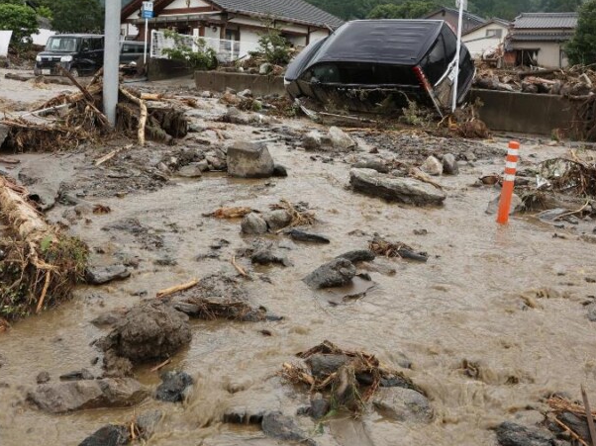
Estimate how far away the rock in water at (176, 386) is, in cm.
290.6
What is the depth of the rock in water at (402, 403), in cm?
288.9
